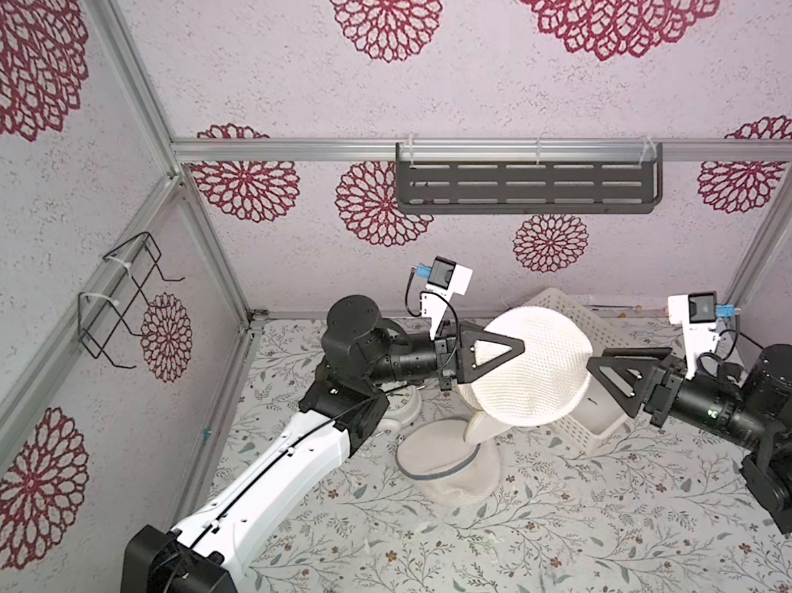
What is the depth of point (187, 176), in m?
0.981
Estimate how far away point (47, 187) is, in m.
0.685
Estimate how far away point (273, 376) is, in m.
1.121
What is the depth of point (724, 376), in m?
0.529
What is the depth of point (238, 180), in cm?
101.1
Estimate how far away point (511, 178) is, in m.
0.960
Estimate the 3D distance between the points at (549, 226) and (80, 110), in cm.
84.5
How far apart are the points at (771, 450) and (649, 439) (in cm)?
55.0
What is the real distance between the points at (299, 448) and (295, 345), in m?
0.717
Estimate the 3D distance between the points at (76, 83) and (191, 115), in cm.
18.9
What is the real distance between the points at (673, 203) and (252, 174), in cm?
85.8
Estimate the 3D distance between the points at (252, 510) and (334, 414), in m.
0.132
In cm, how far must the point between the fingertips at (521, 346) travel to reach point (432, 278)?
13.5
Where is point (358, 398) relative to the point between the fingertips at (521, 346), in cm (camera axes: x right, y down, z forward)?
-18.8, 5.9, -4.1
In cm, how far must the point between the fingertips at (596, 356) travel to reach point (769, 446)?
20.2
